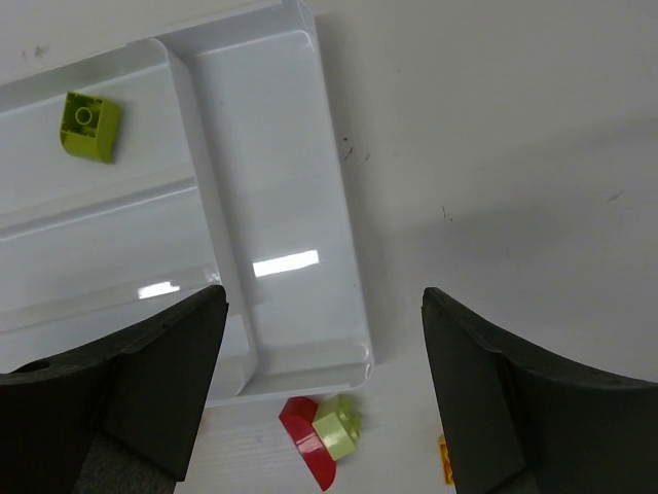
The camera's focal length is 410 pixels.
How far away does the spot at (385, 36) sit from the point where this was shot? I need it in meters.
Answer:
0.303
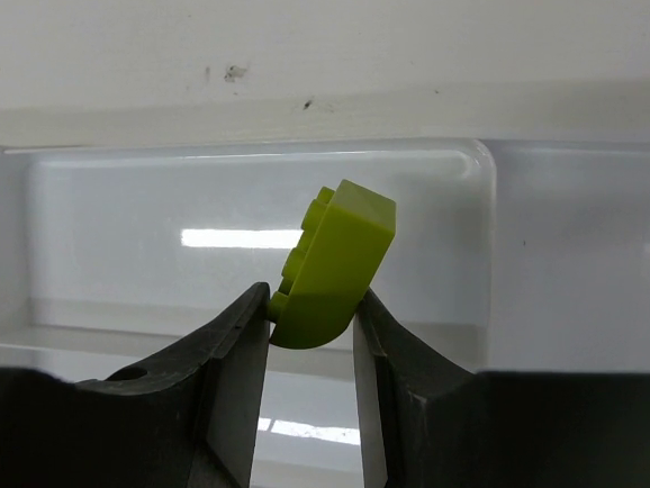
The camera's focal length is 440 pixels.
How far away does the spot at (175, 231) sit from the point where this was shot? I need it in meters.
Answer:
0.238
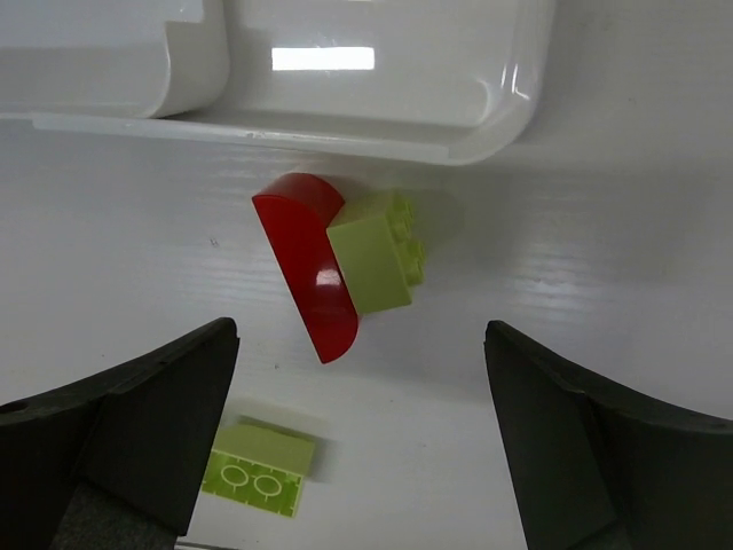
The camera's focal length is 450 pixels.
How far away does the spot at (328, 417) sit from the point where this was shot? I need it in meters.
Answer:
0.211
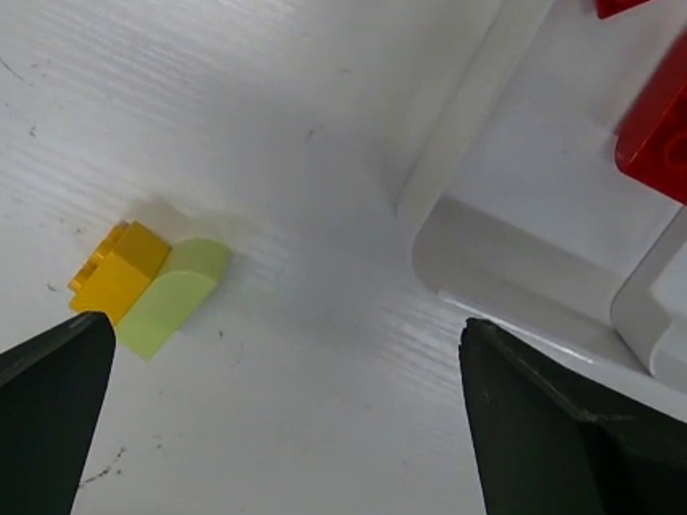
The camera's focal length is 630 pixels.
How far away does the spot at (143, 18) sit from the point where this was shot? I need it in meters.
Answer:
0.224
